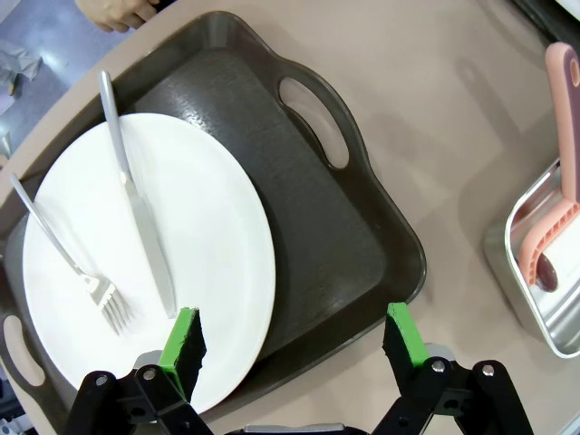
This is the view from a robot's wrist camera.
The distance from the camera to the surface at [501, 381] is 79 mm.
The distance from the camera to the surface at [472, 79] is 241 mm.
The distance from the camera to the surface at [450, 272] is 229 mm.
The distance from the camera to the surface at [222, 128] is 260 mm.
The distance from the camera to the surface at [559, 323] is 203 mm.
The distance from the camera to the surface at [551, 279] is 180 mm.
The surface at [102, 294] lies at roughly 243 mm from the camera.
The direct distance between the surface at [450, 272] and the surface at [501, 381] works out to 160 mm.
